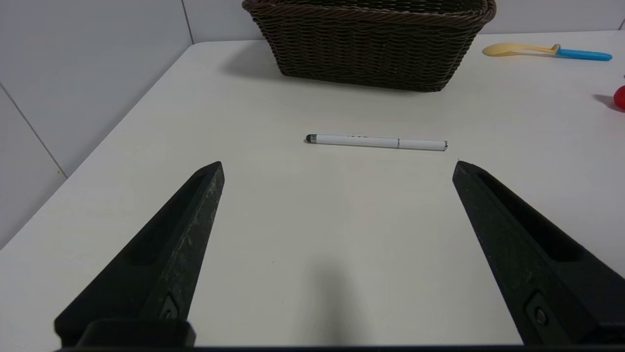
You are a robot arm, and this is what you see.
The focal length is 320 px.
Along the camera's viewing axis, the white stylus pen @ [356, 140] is 34.2 centimeters out.
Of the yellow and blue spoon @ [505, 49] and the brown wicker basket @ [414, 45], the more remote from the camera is the yellow and blue spoon.
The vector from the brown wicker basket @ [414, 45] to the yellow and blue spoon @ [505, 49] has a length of 23.5 centimeters.
